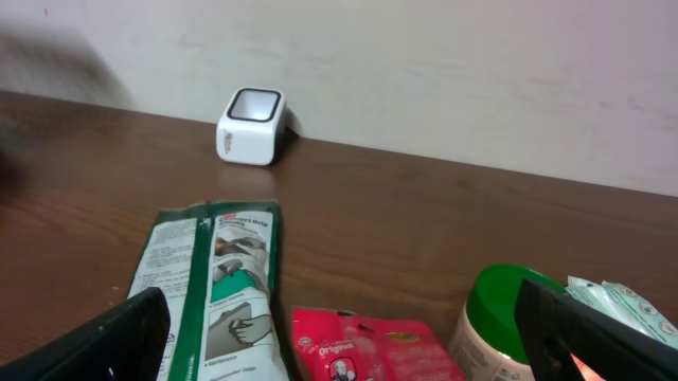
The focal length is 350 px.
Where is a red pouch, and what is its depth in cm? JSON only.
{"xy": [354, 348], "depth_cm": 23.0}
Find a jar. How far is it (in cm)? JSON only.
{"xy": [485, 348], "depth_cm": 21.7}
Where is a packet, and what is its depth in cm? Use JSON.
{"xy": [208, 259], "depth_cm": 30.8}
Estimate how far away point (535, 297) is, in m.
0.084
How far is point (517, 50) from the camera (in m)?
0.503
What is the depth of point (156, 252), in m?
0.329
